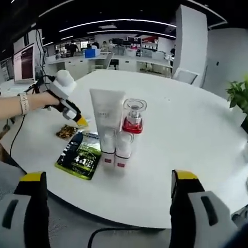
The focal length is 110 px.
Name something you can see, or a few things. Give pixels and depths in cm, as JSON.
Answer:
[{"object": "white tube", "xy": [106, 126], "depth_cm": 20.2}, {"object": "green-and-black sachet", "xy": [78, 155], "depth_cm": 27.2}, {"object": "small gold packet", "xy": [67, 131], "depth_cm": 34.3}, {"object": "red collar", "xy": [134, 125], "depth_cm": 19.3}]

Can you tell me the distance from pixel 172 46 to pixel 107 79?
16.369 ft

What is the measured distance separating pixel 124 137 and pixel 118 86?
22.81 inches

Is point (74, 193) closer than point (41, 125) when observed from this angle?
Yes

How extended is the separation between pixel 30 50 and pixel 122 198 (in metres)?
0.76

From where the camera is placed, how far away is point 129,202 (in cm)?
19.2

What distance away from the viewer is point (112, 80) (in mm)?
789

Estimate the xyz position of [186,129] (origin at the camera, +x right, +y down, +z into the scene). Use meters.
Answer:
(0.258, 0.022, 0.393)

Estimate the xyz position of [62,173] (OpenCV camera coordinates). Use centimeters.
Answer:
(-15.4, 12.9, 22.6)

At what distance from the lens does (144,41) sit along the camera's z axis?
12.463 ft

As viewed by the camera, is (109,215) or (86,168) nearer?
(109,215)

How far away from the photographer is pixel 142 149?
0.31 m

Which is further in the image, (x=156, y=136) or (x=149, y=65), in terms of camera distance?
(x=149, y=65)

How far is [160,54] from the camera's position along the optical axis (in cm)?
242.6

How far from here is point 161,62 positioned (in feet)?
7.57

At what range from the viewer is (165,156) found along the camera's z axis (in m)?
0.29

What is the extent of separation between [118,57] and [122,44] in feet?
7.83

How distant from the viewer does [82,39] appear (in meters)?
3.73
